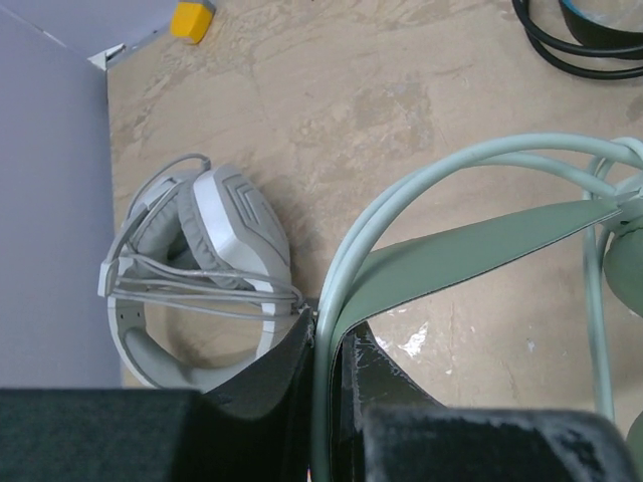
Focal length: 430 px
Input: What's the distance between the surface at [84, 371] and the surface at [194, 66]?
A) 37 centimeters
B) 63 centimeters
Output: A
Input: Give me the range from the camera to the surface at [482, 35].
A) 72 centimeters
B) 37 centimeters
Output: B
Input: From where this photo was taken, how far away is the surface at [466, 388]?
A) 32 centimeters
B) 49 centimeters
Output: A
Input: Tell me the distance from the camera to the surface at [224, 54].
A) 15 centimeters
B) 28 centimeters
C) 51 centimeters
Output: C
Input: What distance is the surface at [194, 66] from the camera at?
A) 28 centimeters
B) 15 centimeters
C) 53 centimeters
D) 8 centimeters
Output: C
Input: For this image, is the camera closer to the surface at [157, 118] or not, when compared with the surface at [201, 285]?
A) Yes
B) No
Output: B
